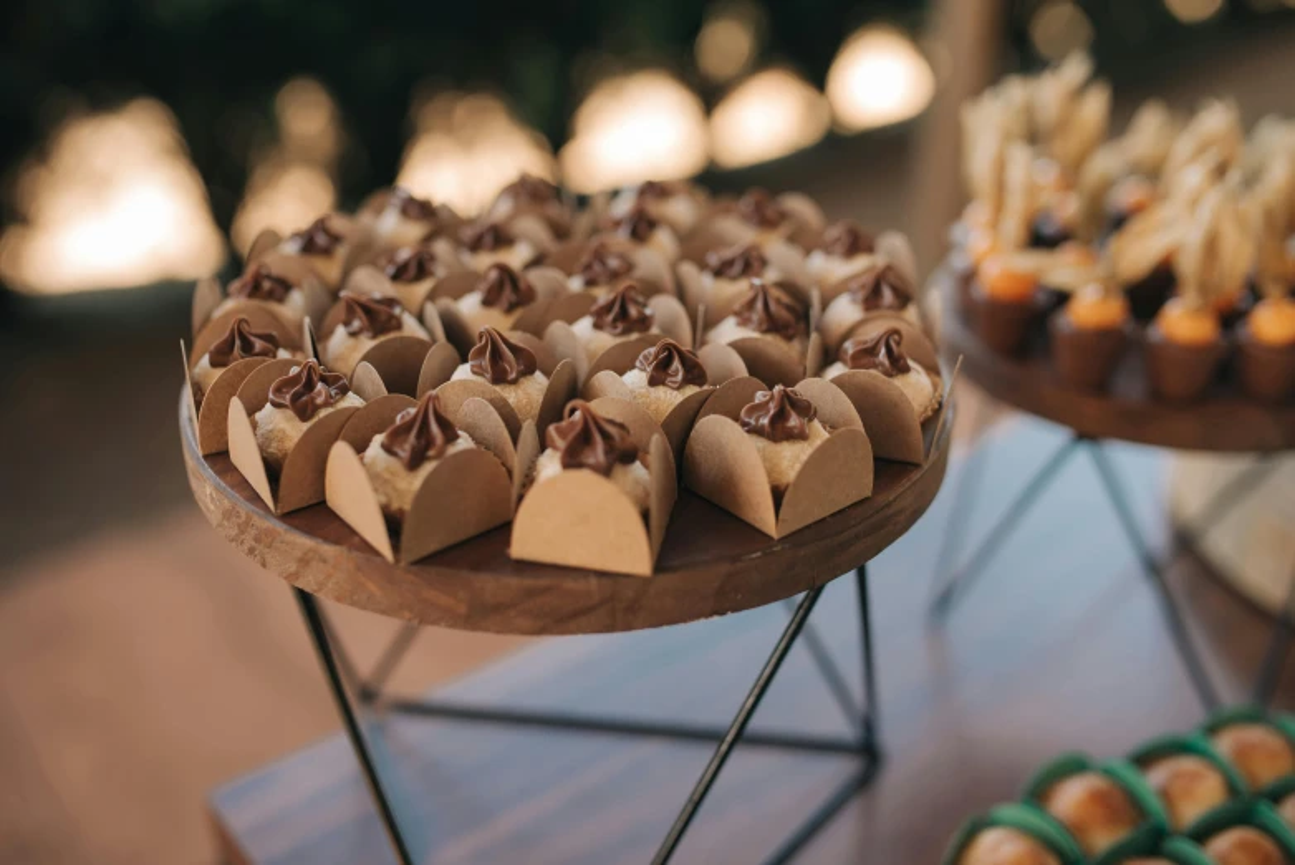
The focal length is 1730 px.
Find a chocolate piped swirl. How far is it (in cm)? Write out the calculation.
Location: (590, 439)
Opposite edges: (548, 426), (636, 456)
Size in pixels = sqrt((636 - 548)^2 + (456 - 426)^2) = 93 px
Physical size ≈ 2.5 cm
Depth = focal length * physical size / size in pixels = 1730 * 2.5 / 93 = 46.5 cm
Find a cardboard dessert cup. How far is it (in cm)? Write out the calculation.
Location: (439, 492)
Opposite edges: (325, 486), (510, 481)
Size in pixels = sqrt((510 - 325)^2 + (486 - 481)^2) = 185 px
Physical size ≈ 5.1 cm
Depth = focal length * physical size / size in pixels = 1730 * 5.1 / 185 = 47.7 cm
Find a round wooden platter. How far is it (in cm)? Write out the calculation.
Location: (558, 592)
Opposite edges: (227, 539), (923, 512)
Size in pixels = sqrt((923 - 227)^2 + (539 - 512)^2) = 697 px
Physical size ≈ 19.0 cm
Depth = focal length * physical size / size in pixels = 1730 * 19.0 / 697 = 47.2 cm
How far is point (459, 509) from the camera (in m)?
0.475
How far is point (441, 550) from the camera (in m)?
0.476
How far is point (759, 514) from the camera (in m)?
0.481
